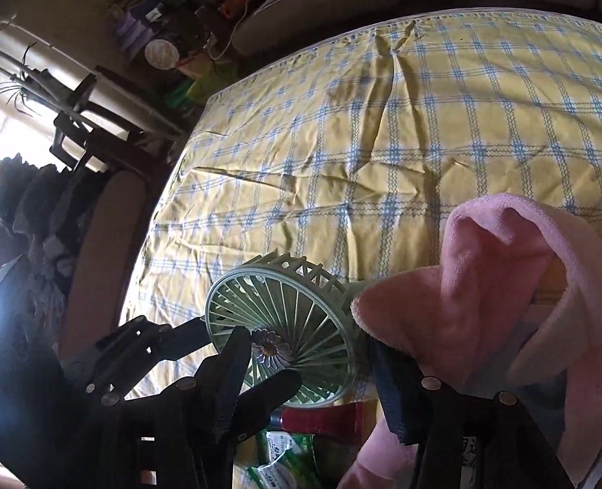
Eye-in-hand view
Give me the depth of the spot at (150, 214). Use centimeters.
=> 75.7 cm.
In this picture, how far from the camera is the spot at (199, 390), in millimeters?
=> 72 mm.
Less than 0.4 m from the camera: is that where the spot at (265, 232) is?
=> Yes.
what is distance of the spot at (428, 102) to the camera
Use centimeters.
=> 16.5 cm.
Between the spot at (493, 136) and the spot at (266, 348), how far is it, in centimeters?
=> 18.5 cm.
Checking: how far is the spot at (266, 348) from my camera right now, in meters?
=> 0.121 m.
